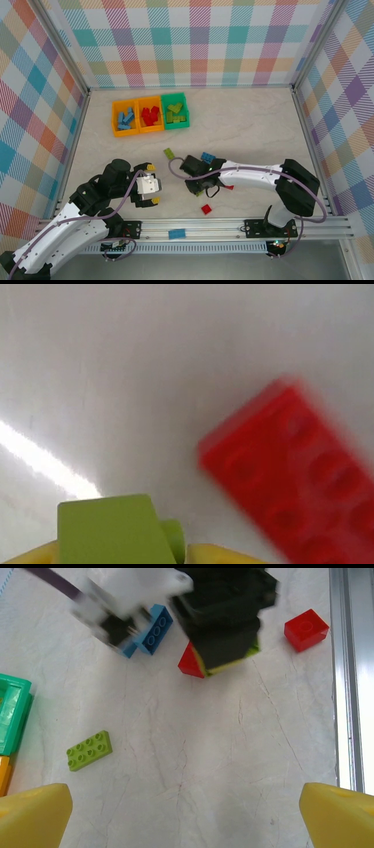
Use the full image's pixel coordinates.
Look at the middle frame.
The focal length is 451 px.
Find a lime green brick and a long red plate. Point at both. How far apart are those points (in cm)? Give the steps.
Lime green brick: pixel (110, 563), depth ≈ 6.9 cm
Long red plate: pixel (327, 489), depth ≈ 10.9 cm
Offset across the image ≈ 5.1 cm
Depth offset = 10.9 − 6.9 = 4.0 cm
Distance = √(offset across the image² + depth offset²) = √(5.1² + 4.0²) = 6.5 cm
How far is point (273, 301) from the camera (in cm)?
12.2
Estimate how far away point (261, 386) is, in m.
0.13
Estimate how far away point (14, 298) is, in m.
0.13
